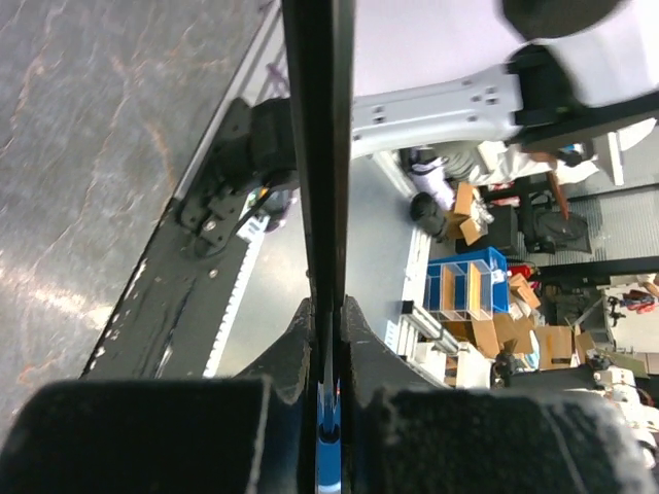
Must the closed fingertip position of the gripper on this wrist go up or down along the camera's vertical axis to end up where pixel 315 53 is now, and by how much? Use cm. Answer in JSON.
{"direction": "up", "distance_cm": 4.3}

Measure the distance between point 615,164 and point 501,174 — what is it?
0.65m

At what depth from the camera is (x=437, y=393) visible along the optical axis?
0.03 meters

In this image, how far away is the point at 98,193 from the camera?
0.37 metres

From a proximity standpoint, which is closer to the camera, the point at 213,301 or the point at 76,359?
the point at 76,359

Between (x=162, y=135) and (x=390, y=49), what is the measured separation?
0.42 meters

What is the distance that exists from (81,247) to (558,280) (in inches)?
170.41

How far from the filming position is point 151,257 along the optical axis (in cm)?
40.7

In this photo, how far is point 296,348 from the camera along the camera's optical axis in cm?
9.2

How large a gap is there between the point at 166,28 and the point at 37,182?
23.6 centimetres

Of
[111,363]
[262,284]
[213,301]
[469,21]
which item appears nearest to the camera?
[111,363]

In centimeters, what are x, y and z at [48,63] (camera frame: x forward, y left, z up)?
(35.3, 25.4, 16.4)

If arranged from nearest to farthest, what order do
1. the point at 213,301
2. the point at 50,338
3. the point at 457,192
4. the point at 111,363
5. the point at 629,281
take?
1. the point at 50,338
2. the point at 111,363
3. the point at 213,301
4. the point at 457,192
5. the point at 629,281

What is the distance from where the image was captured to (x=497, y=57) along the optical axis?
2.094 ft

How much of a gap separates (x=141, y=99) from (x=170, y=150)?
58mm

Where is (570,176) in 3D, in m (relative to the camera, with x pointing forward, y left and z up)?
(2.914, -1.713, 0.522)

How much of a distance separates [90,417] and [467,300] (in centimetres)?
250.4

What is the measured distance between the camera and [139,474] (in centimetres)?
2.9

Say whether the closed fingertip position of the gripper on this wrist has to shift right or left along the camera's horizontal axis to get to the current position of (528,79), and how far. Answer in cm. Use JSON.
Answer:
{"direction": "right", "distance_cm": 17.2}

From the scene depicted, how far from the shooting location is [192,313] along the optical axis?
433 mm

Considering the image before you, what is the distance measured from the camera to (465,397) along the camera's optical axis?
1.29 inches

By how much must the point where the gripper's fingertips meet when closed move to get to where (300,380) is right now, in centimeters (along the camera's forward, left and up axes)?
(-7.6, 0.4, -0.4)

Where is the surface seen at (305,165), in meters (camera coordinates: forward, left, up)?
(0.061, 0.005, 0.013)

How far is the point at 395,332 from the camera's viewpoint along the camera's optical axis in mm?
783

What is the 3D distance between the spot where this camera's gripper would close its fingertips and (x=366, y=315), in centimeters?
56.8

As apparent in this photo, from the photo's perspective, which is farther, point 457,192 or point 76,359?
point 457,192

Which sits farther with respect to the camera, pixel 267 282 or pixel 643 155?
pixel 643 155
